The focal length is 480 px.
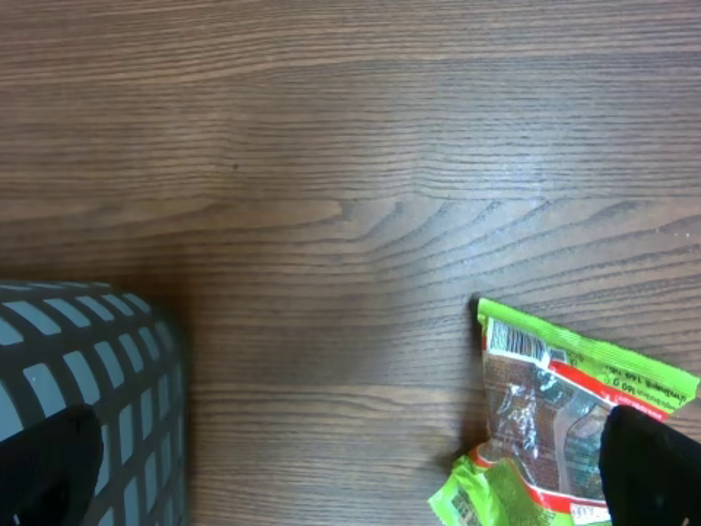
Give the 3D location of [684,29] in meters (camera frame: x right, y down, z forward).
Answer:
(0.205, -0.143, 0.292)

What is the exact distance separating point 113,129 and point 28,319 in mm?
187

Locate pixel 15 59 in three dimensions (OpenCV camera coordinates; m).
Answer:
(-0.230, -0.140, 0.319)

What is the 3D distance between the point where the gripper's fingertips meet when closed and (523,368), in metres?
0.207

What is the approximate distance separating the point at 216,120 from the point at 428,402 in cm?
23.6

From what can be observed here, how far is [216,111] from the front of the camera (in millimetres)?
313

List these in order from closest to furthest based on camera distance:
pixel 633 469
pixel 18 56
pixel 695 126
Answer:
pixel 633 469
pixel 695 126
pixel 18 56

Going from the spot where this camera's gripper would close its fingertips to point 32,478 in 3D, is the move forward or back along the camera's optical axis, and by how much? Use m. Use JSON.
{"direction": "back", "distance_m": 0.024}

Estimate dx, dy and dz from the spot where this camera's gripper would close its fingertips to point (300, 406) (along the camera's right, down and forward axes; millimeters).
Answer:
(-32, 65, 230)

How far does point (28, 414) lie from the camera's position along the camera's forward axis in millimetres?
145

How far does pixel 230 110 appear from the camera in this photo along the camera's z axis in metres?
0.313

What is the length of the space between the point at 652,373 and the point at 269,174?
27.0 centimetres

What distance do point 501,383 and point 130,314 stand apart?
0.686 ft

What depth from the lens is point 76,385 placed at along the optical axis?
17.3cm

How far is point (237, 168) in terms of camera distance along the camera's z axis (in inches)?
12.42

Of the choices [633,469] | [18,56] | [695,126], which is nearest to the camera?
[633,469]

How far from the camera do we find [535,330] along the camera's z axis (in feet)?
0.964

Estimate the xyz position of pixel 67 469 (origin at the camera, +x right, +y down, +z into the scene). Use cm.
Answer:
(-4.9, 3.6, 8.0)

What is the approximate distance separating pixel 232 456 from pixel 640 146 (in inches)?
13.34

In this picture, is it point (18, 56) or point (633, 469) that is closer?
point (633, 469)

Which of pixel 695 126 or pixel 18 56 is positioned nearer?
pixel 695 126

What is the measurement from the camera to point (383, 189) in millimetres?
310

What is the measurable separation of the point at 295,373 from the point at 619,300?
0.218 meters

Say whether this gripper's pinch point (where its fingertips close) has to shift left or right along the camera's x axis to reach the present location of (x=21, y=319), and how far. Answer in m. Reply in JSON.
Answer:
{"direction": "left", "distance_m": 0.119}

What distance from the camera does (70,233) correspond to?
1.069 ft

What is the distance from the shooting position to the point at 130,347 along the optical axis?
0.224 metres
